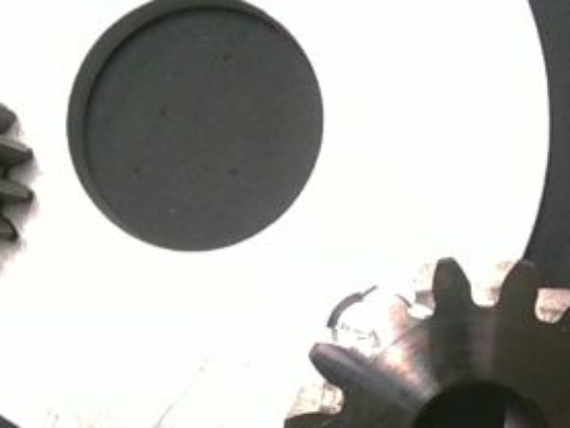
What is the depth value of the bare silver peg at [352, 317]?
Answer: 8.7 cm
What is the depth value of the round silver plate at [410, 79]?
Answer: 15.7 cm
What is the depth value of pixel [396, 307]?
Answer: 8.4 cm
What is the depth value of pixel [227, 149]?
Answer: 17.0 cm
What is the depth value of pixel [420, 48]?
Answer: 15.7 cm
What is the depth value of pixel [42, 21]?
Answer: 17.0 cm
